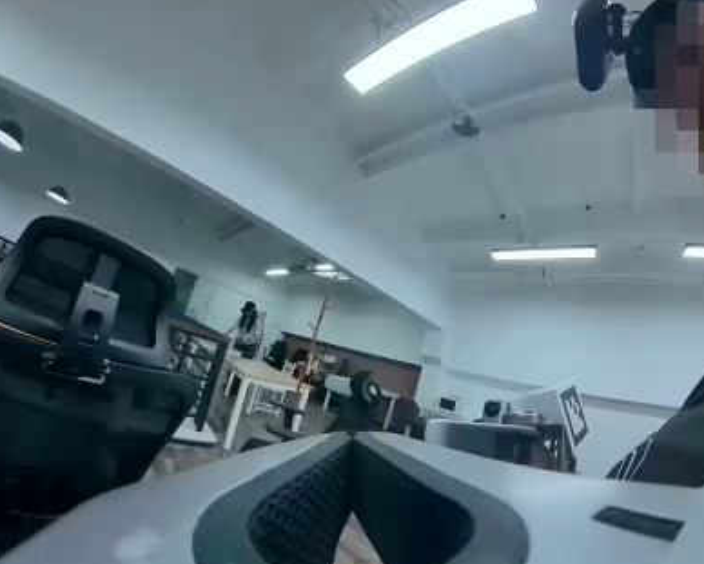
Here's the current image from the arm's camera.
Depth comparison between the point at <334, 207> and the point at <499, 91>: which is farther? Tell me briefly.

The more distant is the point at <334, 207>.

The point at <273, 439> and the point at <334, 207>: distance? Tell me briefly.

About 9.4 ft apart.

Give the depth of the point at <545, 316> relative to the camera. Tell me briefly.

Approximately 12.3 ft.

